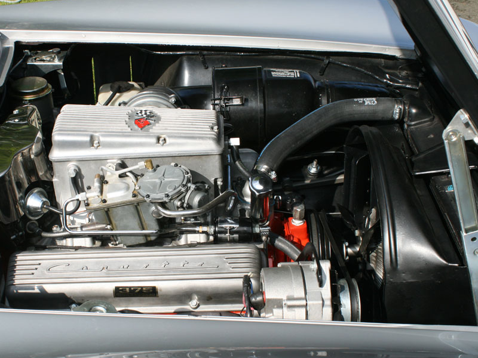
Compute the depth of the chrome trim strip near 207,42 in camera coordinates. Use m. The camera is 1.882 metres from the chrome trim strip near 207,42.
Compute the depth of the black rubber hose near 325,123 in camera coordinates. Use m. The camera is 1.597 metres from the black rubber hose near 325,123.
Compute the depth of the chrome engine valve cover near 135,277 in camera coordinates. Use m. The camera is 1.440 metres from the chrome engine valve cover near 135,277.
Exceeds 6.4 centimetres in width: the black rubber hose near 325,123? Nope.
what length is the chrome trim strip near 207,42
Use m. About 1.025 metres.
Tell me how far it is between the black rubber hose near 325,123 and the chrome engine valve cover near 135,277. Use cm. Estimated: 52.5 centimetres.
